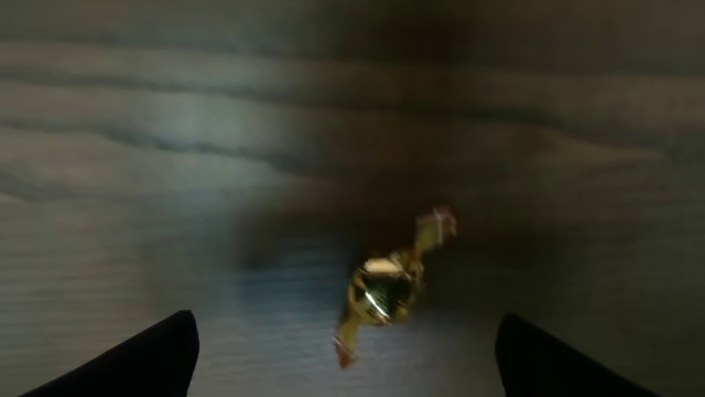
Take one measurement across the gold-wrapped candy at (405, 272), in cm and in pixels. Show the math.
Physical size ≈ 5.5 cm
Edge pixels: (335, 332), (456, 229)
Size in the image = √((456 - 335)² + (332 - 229)²) = 159 px
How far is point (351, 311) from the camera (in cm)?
11.8
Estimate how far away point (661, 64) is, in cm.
10.7
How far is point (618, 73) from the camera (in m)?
0.11
